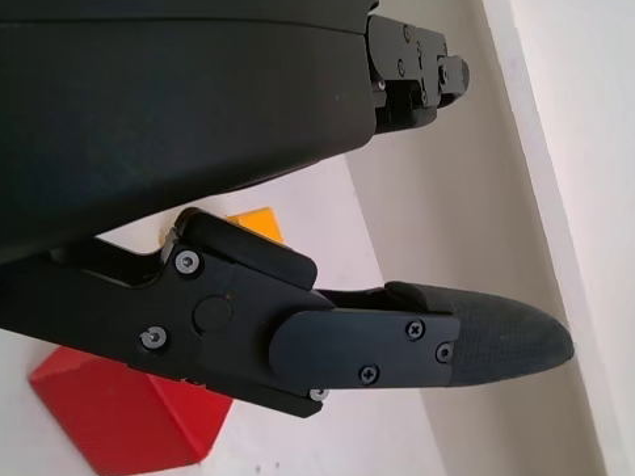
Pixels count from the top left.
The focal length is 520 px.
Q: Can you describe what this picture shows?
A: A black robotic gripper reaches over a pale surface with a red block and a yellow-orange object partly hidden behind it, beside a light-coloured wall or edge.
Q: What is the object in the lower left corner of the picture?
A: A red block
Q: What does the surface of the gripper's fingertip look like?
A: It is dark grey with a fine, textured surface.
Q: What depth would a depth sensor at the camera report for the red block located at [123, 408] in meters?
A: 0.165
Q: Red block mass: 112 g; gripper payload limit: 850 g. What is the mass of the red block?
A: 112 g
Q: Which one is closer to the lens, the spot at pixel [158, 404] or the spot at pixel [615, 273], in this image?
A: spot at pixel [158, 404]
